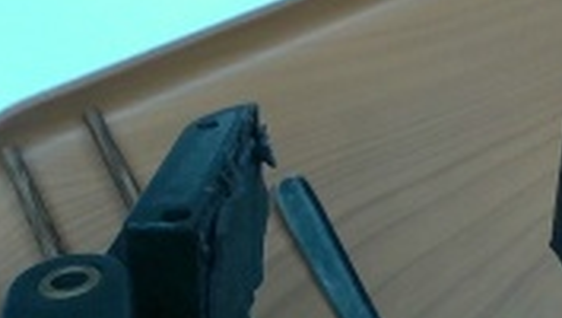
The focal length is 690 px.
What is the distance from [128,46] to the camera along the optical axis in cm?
21.0

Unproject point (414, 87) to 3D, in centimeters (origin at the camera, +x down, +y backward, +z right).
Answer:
(-2.1, -20.2, 4.0)

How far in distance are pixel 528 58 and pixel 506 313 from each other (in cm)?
8.3

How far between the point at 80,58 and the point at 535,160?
5.31 inches

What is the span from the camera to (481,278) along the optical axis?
17.4cm

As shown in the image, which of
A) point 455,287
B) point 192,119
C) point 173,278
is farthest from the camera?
point 192,119

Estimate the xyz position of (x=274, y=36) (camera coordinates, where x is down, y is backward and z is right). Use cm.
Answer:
(-3.7, -20.7, -0.1)

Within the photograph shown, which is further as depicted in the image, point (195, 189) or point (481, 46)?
point (481, 46)

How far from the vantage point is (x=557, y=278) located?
0.572ft

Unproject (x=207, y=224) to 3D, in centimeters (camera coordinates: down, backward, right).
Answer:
(0.7, -8.0, -0.8)

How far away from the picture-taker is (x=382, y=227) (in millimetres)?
181

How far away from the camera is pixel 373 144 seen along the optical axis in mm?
192

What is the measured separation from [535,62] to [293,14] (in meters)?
0.076

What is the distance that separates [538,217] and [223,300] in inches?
4.90

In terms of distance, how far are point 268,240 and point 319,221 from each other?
0.014 meters

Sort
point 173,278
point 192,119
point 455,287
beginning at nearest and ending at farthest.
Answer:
point 173,278 < point 455,287 < point 192,119

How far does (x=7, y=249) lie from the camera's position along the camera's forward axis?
0.176m

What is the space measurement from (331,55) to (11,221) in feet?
0.323

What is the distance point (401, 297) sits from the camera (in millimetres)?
172

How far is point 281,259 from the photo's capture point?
0.579 ft

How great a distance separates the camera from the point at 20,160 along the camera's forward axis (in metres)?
0.185

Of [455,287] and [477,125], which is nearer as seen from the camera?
[455,287]
